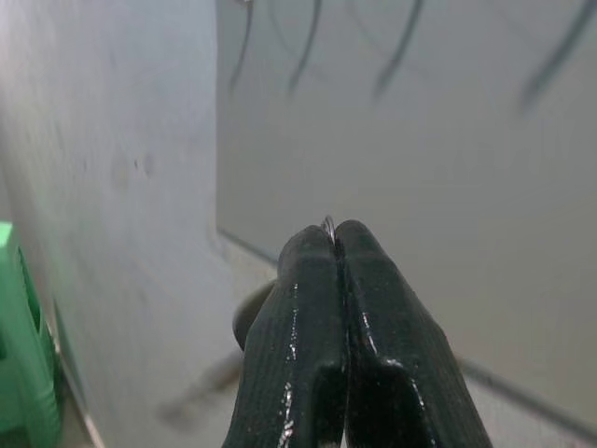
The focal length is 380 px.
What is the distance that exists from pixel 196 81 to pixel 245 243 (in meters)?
0.134

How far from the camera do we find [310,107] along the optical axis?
0.680 ft

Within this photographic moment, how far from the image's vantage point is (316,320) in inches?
2.43

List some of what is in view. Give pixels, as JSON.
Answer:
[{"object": "thin metal ring", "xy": [326, 221]}]

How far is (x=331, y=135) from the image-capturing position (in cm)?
19.9

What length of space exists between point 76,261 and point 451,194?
2.695 ft

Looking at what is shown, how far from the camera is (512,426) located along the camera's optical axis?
0.156 m

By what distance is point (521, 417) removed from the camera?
0.153 metres

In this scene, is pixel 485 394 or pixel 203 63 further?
pixel 203 63

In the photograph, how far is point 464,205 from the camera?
0.504 ft

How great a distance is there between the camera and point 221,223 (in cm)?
30.6

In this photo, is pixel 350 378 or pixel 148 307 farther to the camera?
pixel 148 307

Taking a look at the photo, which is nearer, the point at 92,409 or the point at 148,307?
the point at 148,307

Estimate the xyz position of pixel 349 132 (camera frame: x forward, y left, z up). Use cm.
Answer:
(19.0, -2.5, 4.4)

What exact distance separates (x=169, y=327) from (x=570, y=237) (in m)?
0.415

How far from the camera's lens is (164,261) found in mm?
416

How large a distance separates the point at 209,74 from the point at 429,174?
7.61 inches

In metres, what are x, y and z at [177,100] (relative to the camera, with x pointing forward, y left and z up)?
(0.328, 0.106, 0.105)
